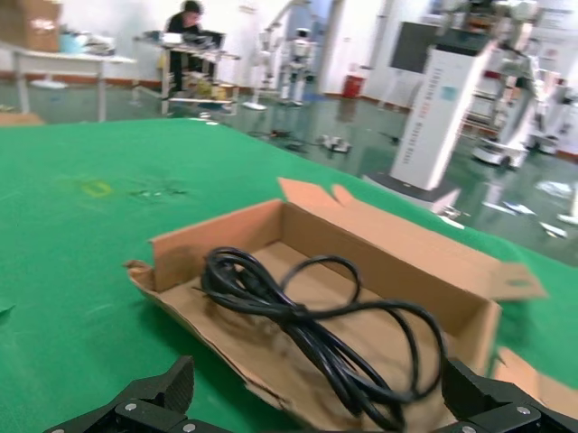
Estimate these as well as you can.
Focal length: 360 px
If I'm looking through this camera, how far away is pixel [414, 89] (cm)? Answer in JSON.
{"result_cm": 645.4}
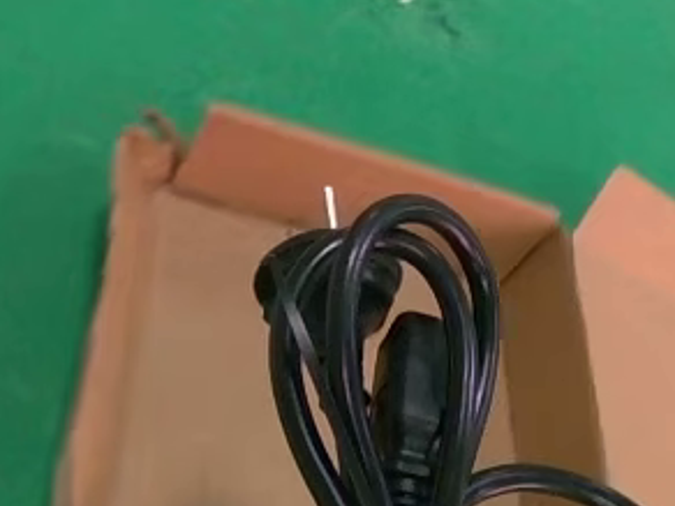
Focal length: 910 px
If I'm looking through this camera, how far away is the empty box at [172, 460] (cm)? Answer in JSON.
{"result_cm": 34.1}
